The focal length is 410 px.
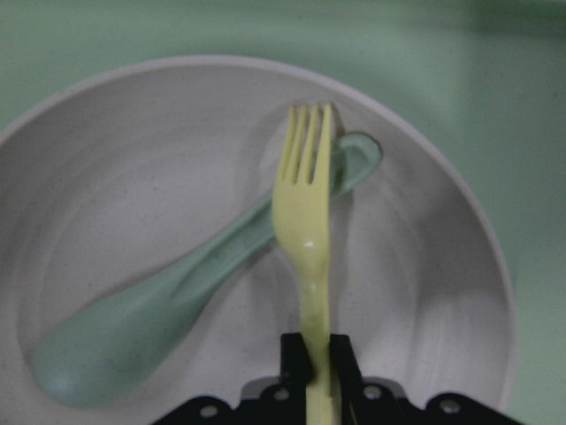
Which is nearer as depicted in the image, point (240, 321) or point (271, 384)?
point (271, 384)

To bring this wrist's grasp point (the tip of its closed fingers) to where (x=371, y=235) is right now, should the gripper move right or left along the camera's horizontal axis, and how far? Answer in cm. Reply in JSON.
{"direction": "right", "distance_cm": 2.0}

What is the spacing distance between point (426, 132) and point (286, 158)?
0.052 metres

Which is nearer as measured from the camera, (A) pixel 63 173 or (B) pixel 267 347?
(A) pixel 63 173

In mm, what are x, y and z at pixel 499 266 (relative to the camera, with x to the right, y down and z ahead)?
(76, 19, 144)

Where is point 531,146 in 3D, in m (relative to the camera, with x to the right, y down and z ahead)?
(0.090, -0.025, 0.149)

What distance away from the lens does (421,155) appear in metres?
0.133

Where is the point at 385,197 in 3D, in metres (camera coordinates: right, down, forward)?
(0.036, -0.006, 0.146)

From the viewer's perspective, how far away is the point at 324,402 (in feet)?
0.468

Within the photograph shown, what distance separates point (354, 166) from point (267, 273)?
51 millimetres

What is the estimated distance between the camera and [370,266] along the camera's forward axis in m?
0.154

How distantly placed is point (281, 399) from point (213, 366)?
58 millimetres

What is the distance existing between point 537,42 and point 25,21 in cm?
17.7

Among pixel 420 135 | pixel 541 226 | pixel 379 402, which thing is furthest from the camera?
pixel 541 226

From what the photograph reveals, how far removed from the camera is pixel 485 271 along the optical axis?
0.476ft

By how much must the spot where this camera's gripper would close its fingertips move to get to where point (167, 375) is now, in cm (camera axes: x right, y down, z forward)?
(-5.8, 0.6, 0.1)

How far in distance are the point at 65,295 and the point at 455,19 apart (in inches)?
6.76

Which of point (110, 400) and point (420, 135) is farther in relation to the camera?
point (110, 400)

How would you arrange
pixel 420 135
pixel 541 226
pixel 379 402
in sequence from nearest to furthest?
1. pixel 379 402
2. pixel 420 135
3. pixel 541 226

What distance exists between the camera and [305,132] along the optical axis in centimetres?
14.1

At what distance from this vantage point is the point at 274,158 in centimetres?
14.6

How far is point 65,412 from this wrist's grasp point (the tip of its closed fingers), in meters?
0.101

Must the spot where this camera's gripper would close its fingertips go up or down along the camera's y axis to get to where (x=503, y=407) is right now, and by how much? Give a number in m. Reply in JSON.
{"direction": "down", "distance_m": 0.020}

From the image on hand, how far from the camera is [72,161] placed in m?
0.137

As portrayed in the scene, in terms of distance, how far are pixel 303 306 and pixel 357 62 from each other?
88mm

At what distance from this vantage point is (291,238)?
0.141 metres

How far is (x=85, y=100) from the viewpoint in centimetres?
12.1
